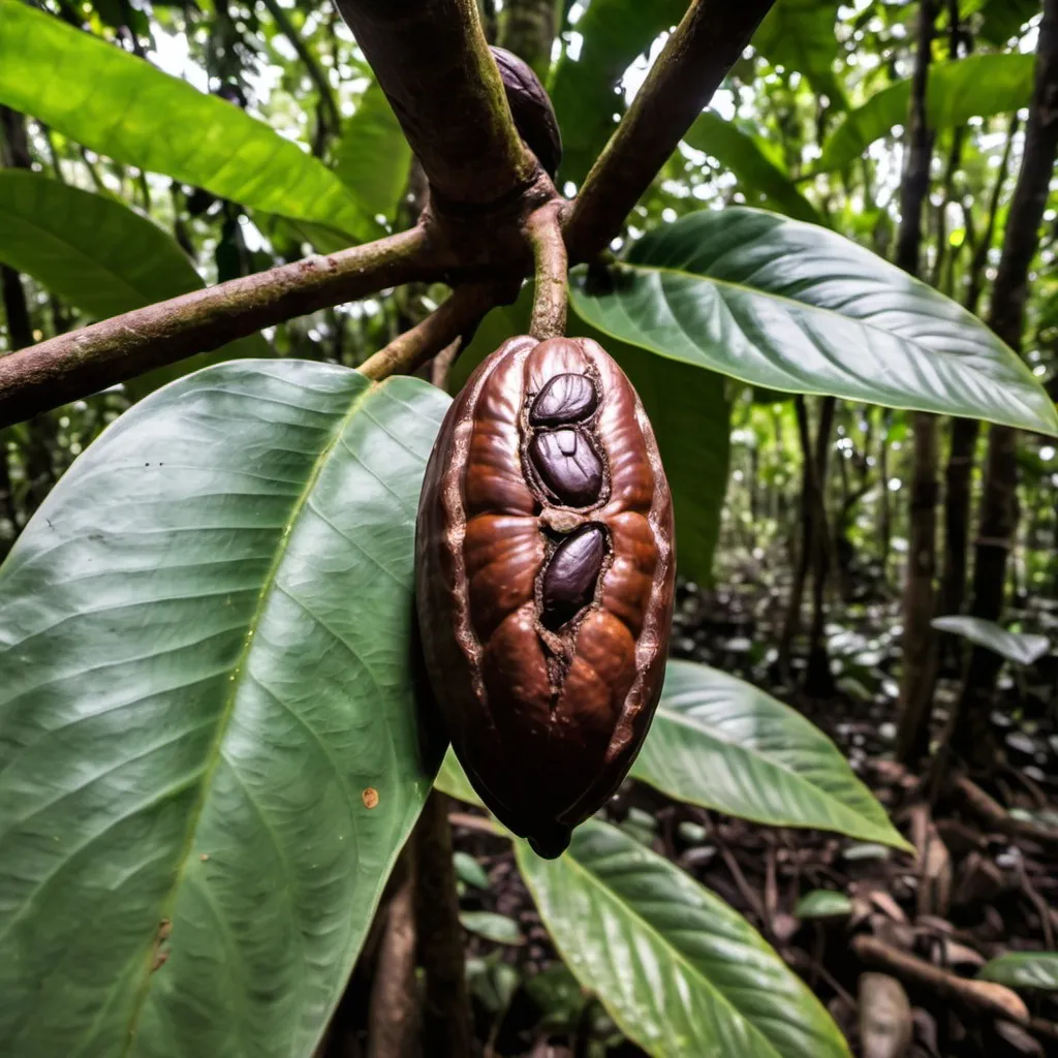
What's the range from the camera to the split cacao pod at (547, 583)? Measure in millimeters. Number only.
355
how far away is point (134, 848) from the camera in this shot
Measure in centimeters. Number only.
34.2
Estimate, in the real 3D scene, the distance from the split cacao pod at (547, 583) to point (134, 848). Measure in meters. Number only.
0.160
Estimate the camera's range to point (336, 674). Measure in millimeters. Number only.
377
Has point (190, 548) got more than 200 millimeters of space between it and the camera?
Yes
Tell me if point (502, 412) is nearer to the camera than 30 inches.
Yes
